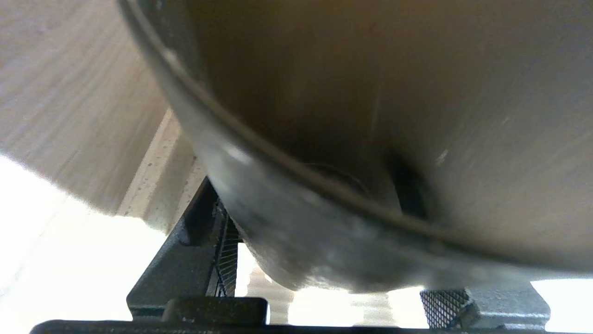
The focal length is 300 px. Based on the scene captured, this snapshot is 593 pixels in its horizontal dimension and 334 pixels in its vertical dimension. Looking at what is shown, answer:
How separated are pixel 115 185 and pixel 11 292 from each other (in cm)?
6.9

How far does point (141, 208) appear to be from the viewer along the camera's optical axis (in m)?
0.18

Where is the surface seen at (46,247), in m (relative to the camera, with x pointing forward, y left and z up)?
(0.123, 0.105, -0.032)

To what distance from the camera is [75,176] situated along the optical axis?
0.449ft

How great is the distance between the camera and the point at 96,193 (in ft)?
0.50

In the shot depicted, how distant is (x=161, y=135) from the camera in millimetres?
211

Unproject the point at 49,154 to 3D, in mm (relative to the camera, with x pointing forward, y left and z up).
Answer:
(121, 101, 7)

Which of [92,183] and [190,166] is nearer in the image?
[92,183]

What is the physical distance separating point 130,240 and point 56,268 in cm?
4.5

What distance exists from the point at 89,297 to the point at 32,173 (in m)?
0.07

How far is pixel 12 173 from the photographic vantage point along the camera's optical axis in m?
0.10

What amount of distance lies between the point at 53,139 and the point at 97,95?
0.04m

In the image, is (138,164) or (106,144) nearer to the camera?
(106,144)

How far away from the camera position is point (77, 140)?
13.6cm

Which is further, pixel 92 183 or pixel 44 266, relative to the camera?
pixel 92 183

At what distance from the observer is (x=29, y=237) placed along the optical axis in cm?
11.5

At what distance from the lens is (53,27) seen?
0.386ft
